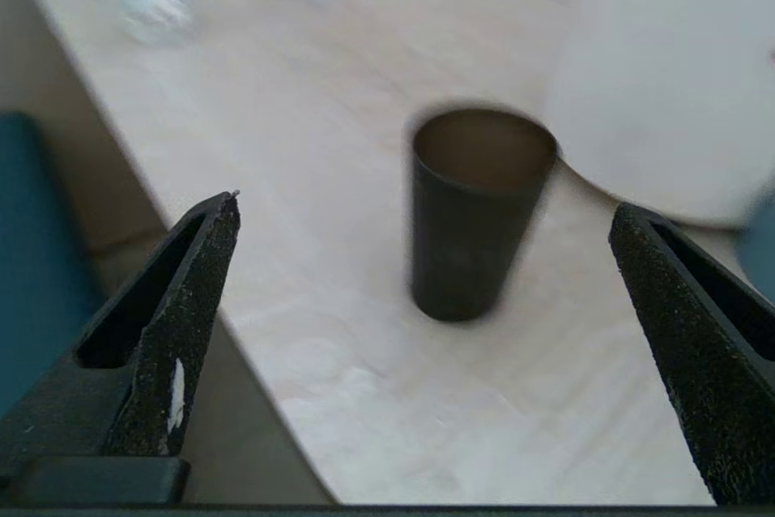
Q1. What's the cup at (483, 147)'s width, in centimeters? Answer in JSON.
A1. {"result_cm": 6.2}

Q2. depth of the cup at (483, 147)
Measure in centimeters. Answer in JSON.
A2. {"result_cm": 30.2}

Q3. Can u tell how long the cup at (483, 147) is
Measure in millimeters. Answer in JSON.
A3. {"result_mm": 124}

